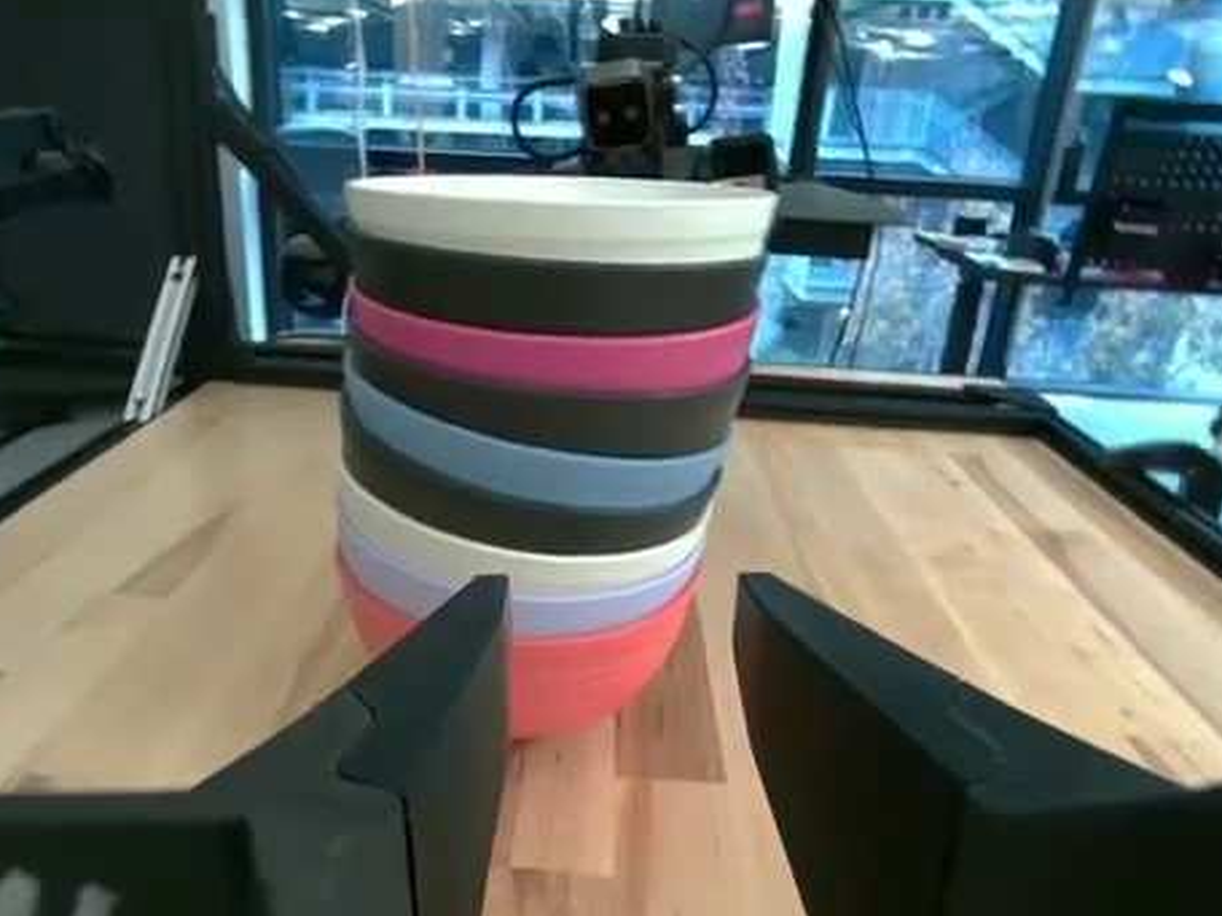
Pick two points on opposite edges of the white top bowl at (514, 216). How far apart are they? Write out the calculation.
True size ≈ 13.3 cm
Edge pixels: (349, 209), (770, 227)
Size in pixels = √((770 − 349)² + (227 − 209)²) = 421 px
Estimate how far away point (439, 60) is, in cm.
345.2
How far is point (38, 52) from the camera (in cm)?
273.6
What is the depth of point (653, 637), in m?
0.331
